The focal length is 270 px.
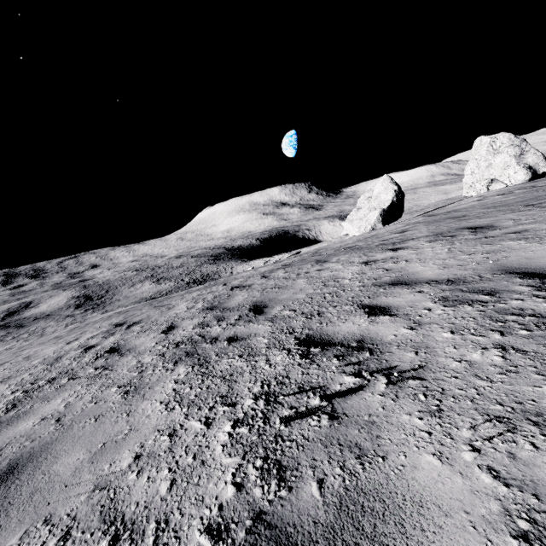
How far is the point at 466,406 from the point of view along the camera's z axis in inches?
65.9

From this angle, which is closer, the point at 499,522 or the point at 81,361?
the point at 499,522

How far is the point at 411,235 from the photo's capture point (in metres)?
8.70

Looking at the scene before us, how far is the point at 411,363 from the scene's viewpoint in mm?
2242

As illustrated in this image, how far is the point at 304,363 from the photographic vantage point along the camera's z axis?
2719mm

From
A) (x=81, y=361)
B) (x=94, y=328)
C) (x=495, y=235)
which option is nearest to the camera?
(x=81, y=361)

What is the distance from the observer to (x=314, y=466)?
1.55 m

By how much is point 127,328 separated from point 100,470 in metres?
5.71

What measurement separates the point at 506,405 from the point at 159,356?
13.3 feet

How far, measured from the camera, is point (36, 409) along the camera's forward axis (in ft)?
11.2

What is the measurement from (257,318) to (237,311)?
947 millimetres

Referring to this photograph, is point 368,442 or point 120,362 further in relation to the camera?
point 120,362

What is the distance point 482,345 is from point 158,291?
6946cm

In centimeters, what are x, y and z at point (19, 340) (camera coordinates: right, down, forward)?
(-3902, 1043, 4197)

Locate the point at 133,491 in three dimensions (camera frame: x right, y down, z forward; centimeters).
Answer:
(-88, 138, 173)

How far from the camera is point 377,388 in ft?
6.75

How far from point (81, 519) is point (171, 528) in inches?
25.9

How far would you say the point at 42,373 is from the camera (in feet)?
16.2

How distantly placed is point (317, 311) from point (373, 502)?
2.94 metres

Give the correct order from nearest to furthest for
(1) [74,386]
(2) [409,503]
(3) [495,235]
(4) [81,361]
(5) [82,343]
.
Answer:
(2) [409,503] → (1) [74,386] → (4) [81,361] → (3) [495,235] → (5) [82,343]

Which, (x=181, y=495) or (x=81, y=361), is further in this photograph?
(x=81, y=361)

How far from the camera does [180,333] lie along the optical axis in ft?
16.6

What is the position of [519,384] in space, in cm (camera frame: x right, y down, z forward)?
(157, 71, 174)
